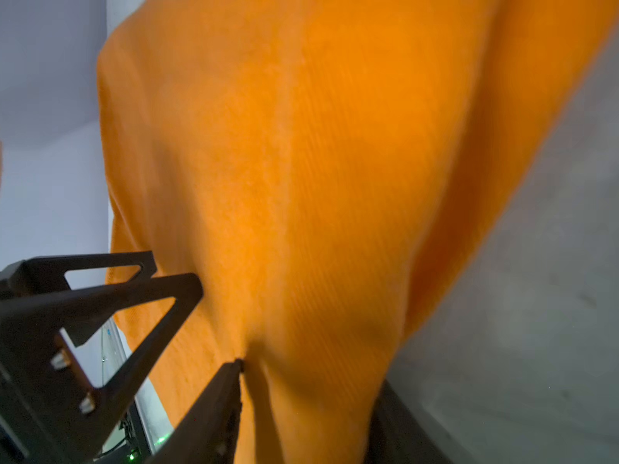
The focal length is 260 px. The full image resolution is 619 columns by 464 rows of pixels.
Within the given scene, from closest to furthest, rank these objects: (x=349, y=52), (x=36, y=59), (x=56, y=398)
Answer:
(x=349, y=52)
(x=56, y=398)
(x=36, y=59)

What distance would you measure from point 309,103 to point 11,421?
0.16 m

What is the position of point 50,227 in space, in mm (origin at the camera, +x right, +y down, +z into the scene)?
(-427, -6, 404)

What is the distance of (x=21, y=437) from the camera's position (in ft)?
0.32

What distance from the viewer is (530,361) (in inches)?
2.63

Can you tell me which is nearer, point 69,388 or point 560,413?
point 560,413

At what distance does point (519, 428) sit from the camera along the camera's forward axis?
0.228ft

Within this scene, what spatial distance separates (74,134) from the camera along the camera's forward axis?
1.275ft

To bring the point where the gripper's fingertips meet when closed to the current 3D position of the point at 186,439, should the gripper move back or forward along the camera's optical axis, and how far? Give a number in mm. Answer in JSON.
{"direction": "back", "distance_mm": 35}

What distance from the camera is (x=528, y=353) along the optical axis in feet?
0.22

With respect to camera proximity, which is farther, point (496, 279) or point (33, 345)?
point (33, 345)

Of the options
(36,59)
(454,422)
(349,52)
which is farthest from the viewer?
(36,59)

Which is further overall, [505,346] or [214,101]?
[214,101]

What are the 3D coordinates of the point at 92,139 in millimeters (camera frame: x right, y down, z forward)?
(-355, -141, 404)

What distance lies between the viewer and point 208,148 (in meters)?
0.10

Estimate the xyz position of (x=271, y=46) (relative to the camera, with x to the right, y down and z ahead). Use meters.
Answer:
(-0.011, -0.049, 0.073)

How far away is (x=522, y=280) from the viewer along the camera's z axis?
6.6 centimetres

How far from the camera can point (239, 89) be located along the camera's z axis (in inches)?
3.37

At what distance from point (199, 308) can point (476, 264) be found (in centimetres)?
14.5

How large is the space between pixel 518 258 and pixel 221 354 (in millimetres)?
133

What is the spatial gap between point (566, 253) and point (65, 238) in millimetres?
598

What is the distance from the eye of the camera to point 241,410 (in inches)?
3.94

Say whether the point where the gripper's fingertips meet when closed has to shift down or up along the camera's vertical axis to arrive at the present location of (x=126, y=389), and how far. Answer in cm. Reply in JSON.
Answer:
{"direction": "down", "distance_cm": 2.1}

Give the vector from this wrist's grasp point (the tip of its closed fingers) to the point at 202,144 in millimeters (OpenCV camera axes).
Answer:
(-40, -84, 11)

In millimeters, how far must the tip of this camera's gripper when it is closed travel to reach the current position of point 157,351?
84

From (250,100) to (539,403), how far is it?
109 millimetres

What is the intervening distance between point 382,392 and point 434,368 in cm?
1.8
